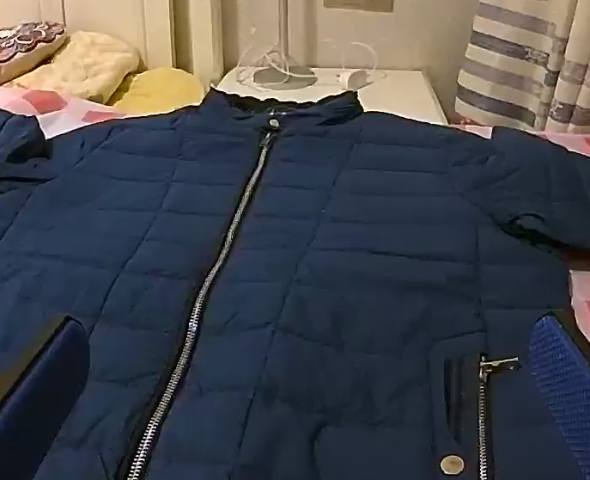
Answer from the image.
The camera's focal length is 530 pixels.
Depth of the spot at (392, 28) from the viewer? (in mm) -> approx. 1264 millimeters
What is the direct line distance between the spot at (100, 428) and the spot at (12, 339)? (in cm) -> approx. 10.4 centimeters
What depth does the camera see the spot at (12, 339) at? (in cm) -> approx. 32.5 centimeters
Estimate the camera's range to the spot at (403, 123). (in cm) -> approx. 60.5 centimeters
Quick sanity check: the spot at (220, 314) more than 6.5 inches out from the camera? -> yes
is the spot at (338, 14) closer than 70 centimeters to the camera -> no
